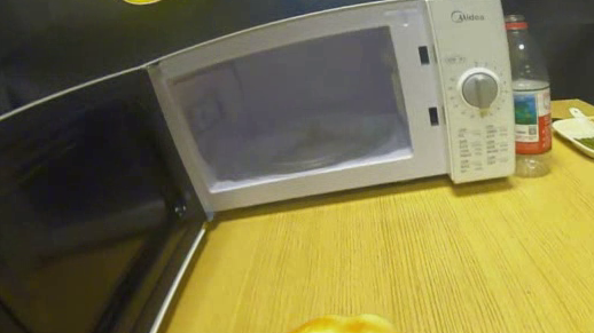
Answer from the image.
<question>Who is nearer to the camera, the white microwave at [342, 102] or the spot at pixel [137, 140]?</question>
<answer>The spot at pixel [137, 140].</answer>
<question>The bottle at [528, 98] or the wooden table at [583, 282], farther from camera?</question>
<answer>The bottle.</answer>
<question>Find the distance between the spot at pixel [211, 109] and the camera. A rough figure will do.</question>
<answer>419 mm.</answer>
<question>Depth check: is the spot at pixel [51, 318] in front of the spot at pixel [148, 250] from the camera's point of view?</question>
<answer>Yes.</answer>
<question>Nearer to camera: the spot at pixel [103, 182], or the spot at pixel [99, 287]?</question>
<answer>The spot at pixel [99, 287].</answer>
